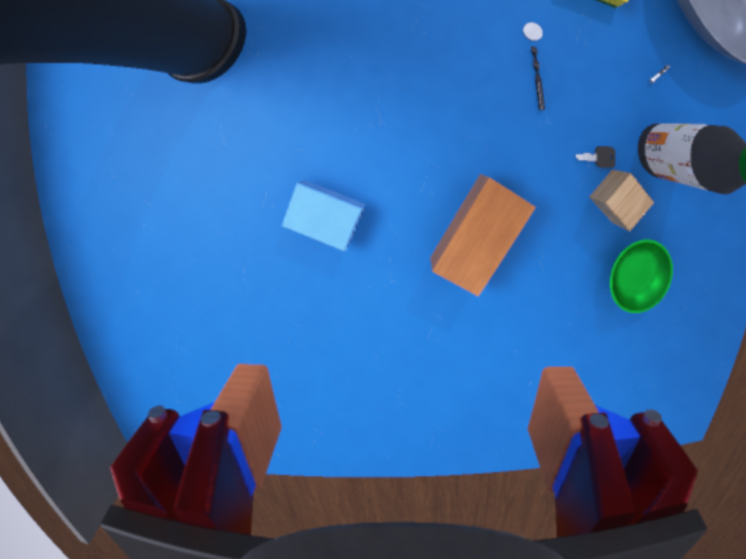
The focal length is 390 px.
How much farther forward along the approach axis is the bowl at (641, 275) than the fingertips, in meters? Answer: 0.268 m.
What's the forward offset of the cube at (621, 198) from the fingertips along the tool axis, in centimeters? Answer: 23.8 cm from the fingertips.
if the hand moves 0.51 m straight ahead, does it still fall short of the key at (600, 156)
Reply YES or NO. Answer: NO.
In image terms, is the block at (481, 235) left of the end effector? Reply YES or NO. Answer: NO.
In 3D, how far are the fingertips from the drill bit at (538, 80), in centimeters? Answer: 32.5 cm.
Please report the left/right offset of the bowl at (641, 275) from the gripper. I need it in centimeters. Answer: Around 25.5 cm to the right.
